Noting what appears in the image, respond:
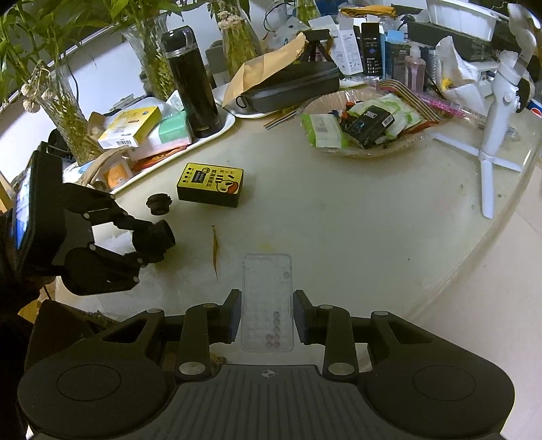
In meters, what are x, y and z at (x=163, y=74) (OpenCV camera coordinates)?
(-0.240, -0.370, 0.464)

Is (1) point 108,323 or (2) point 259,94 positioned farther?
(2) point 259,94

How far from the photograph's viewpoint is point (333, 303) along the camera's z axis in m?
0.24

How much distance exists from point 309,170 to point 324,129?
7.5 centimetres

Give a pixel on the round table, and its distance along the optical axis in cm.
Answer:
[338,230], 29.4 cm

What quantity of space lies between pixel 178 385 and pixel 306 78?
520 millimetres

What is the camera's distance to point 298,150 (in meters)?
0.41

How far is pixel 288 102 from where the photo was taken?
0.45 meters

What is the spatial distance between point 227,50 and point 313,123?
0.40 m

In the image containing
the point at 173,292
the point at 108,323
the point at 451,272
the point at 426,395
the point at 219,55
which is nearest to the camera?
the point at 426,395

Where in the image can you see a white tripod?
(498,111)

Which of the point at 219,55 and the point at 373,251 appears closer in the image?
the point at 373,251

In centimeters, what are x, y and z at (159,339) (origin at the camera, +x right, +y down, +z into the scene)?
(-3.6, 3.5, 7.4)

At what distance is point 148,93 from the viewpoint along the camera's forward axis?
0.77 metres

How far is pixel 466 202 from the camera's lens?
0.914ft

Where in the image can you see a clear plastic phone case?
[267, 301]

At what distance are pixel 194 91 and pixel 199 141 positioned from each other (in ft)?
0.34

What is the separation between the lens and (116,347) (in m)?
0.06

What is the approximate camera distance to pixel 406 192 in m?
0.31

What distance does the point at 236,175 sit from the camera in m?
0.35

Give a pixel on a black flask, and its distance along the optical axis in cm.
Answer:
(192,81), 39.8 cm

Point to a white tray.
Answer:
[190, 145]
